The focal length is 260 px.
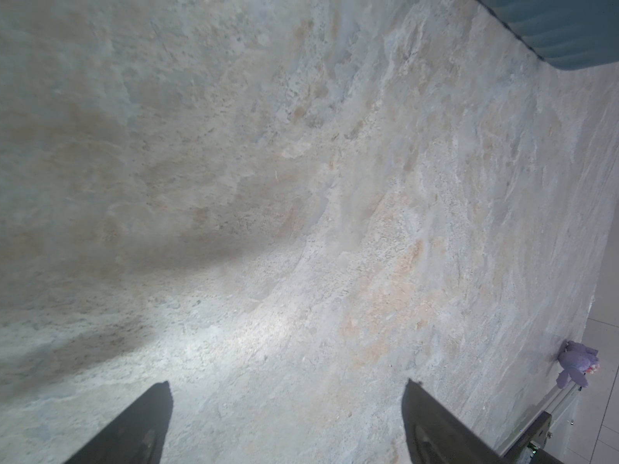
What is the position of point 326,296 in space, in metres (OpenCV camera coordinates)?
(0.010, 0.037, 0.157)

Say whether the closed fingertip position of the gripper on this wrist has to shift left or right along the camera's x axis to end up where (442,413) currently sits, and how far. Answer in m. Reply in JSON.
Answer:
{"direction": "right", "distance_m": 0.045}

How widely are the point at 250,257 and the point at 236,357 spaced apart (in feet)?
0.162

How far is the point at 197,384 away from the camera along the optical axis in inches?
4.71

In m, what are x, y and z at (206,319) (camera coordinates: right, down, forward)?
(-0.048, 0.039, 0.117)

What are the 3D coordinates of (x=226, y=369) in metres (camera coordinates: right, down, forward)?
(-0.042, 0.065, 0.127)

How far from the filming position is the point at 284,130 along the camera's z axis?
12.4 cm

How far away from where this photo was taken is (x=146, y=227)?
0.322 ft

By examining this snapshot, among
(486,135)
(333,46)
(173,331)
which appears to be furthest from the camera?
(486,135)

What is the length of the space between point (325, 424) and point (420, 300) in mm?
112

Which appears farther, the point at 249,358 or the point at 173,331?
the point at 249,358

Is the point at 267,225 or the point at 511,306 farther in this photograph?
the point at 511,306

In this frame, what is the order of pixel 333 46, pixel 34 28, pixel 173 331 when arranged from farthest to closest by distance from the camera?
pixel 333 46
pixel 173 331
pixel 34 28

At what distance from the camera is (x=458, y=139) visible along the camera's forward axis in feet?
0.661

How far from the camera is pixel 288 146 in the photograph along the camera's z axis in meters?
0.127

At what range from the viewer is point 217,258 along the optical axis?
11.6 cm

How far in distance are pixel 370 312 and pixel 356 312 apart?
1.4 centimetres

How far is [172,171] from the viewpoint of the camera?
3.95 inches

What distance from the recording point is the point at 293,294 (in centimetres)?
14.3

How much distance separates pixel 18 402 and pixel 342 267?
0.150m

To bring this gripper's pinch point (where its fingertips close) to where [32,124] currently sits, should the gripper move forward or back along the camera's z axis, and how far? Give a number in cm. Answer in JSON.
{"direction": "back", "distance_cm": 1.8}

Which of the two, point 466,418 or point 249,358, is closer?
point 249,358

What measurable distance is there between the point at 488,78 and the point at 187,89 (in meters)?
0.220

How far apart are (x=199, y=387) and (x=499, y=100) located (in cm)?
28.5

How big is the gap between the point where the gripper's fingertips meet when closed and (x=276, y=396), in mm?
67

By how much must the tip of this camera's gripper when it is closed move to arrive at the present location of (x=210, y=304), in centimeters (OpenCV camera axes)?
(-3.9, -2.1, 2.3)

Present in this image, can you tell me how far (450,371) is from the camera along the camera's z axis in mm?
264
